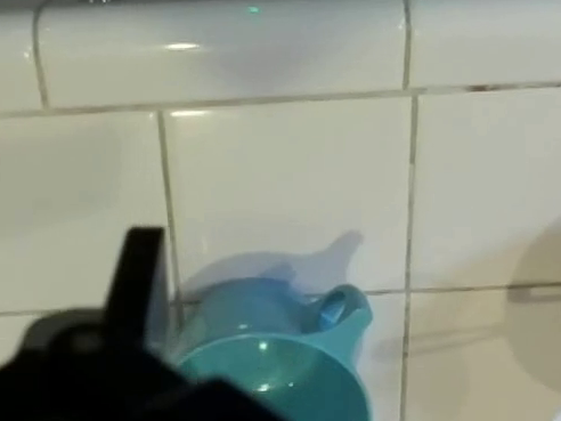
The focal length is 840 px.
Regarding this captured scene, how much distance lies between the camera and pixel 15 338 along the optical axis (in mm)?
415

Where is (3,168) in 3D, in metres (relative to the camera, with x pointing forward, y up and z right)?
(0.367, 0.019, -0.124)

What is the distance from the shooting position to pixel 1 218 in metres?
0.380

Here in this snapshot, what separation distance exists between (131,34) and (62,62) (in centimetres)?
3.2

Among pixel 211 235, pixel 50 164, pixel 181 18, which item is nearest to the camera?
pixel 181 18

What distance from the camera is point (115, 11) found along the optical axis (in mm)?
339

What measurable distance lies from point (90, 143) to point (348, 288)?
0.422 ft

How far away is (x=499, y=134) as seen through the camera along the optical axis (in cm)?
37.6

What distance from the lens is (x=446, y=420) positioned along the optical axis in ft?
1.512

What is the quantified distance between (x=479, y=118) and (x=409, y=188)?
0.045 meters

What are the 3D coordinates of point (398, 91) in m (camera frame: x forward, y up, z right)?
(0.362, 0.052, 0.051)

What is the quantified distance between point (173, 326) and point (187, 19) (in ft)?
0.516

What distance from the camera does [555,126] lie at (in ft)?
1.233

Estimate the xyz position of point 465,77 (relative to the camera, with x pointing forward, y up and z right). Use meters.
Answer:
(0.361, 0.058, 0.079)

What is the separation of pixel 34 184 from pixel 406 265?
179 mm

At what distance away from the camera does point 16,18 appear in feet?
1.101

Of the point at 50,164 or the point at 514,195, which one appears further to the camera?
the point at 514,195

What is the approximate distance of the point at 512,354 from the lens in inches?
17.32

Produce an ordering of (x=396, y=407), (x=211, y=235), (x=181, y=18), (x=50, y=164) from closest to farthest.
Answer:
(x=181, y=18) < (x=50, y=164) < (x=211, y=235) < (x=396, y=407)

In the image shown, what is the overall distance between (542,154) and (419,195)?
5.7 centimetres

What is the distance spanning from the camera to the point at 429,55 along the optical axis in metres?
0.355

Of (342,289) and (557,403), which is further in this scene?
(557,403)

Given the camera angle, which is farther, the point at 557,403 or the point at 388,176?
the point at 557,403
